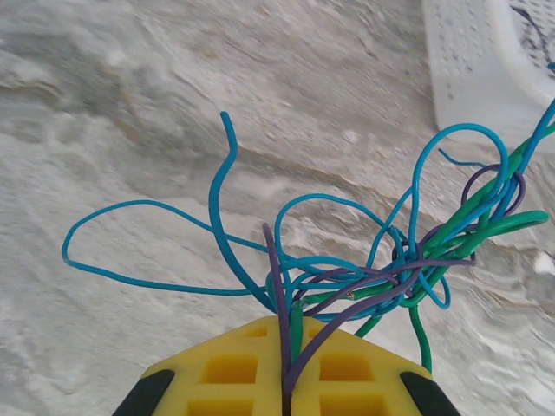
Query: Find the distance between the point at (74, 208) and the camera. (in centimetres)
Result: 20 cm
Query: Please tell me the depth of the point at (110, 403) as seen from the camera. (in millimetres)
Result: 180 mm
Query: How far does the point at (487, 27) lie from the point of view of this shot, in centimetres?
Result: 18 cm
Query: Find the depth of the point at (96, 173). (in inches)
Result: 8 in
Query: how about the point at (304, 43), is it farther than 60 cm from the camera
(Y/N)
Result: N
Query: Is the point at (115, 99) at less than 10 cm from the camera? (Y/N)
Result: N
